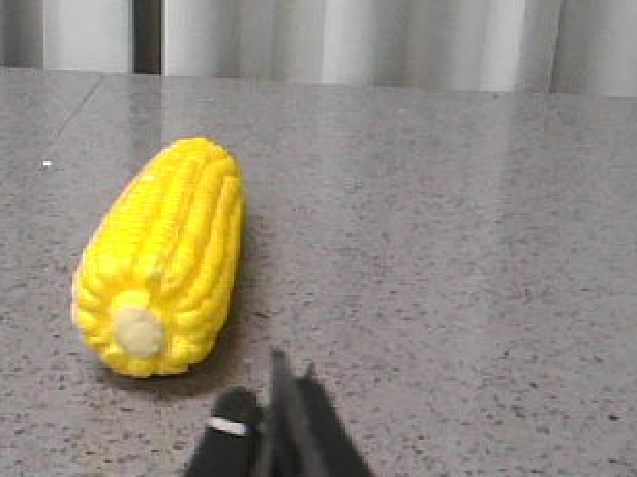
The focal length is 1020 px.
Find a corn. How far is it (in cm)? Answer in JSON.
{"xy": [158, 263], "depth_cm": 31.0}
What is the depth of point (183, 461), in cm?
29.0
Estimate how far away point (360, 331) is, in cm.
36.8
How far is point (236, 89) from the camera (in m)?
0.687
